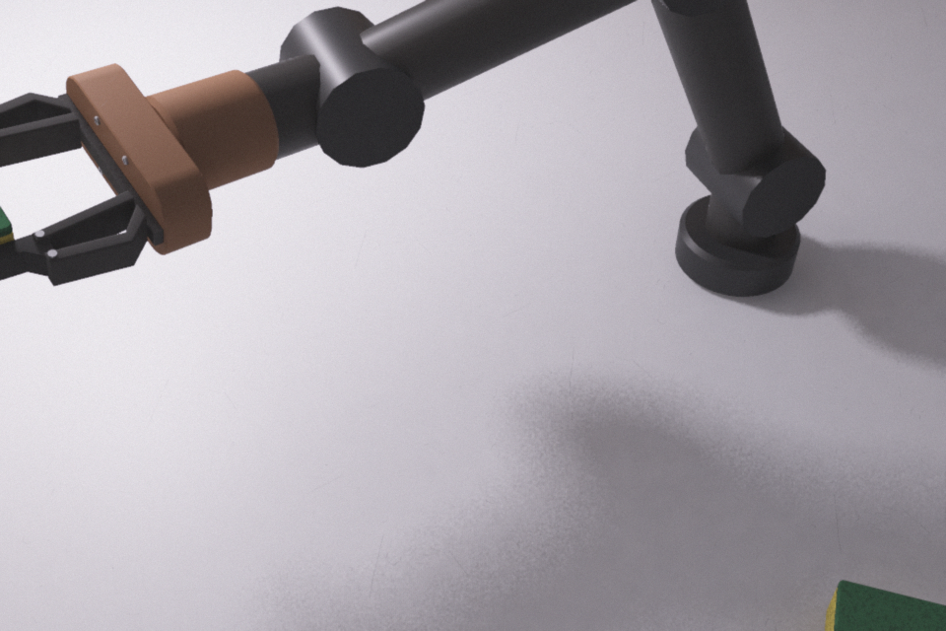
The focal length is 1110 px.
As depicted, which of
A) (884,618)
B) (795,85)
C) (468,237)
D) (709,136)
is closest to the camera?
(884,618)

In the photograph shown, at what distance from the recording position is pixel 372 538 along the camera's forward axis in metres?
0.712

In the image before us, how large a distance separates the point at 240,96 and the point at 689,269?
0.393m

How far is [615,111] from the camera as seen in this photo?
3.413ft

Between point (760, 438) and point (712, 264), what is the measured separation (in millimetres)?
148

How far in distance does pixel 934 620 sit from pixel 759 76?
0.355 metres

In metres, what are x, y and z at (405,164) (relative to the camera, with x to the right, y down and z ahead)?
(-0.060, -0.135, 0.985)

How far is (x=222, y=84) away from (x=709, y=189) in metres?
0.378

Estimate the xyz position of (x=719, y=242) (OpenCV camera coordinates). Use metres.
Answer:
(0.192, -0.057, 0.858)

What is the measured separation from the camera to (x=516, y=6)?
2.145 feet

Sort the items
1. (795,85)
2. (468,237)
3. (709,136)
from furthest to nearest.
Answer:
(795,85)
(468,237)
(709,136)

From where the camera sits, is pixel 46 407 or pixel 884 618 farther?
pixel 46 407

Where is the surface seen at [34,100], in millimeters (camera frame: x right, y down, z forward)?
(-251, -123, 634)

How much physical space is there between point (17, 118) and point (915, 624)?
0.589 metres

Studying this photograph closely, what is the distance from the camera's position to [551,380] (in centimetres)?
80.6

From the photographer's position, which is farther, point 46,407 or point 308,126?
point 46,407

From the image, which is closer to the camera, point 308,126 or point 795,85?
point 308,126

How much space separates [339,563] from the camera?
2.293ft

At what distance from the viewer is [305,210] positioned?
3.086ft

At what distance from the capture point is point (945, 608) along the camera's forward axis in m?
0.636

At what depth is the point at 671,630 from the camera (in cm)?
66.6

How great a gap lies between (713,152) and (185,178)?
381mm

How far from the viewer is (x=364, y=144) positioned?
69.6 cm
